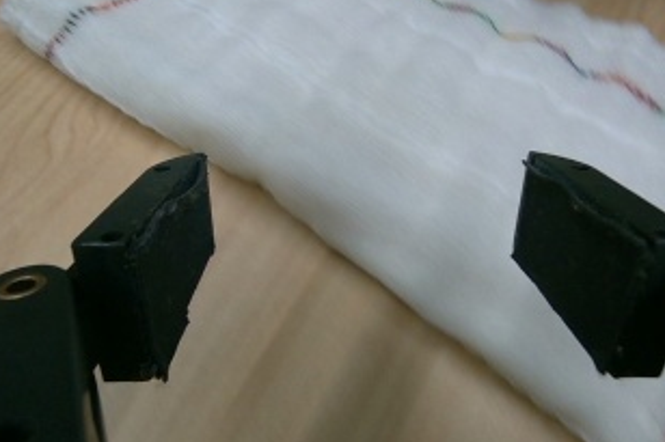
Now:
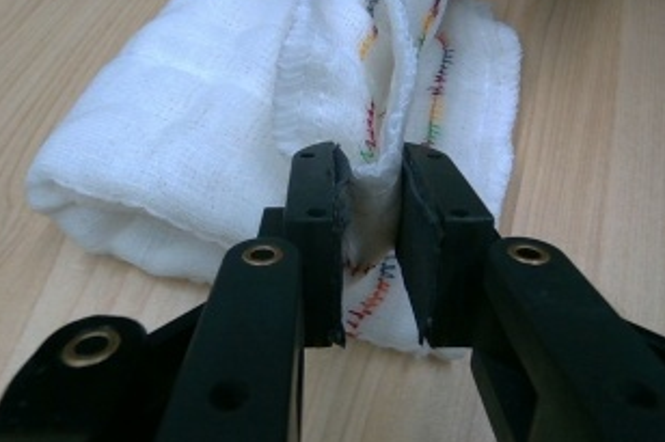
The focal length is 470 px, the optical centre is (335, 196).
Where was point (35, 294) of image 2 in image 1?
hidden
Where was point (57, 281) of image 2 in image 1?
hidden
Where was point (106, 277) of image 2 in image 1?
hidden
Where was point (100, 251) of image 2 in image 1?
hidden
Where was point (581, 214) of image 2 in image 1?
hidden
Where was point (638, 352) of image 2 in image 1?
on the gripper
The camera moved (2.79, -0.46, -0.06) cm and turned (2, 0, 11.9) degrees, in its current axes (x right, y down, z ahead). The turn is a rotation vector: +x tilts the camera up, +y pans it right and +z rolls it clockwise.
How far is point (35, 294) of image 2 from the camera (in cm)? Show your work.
In image 1: hidden, so can't triangulate
Depth ≈ 14.5 cm
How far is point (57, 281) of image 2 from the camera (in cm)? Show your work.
In image 1: hidden, so can't triangulate
Depth ≈ 14.6 cm
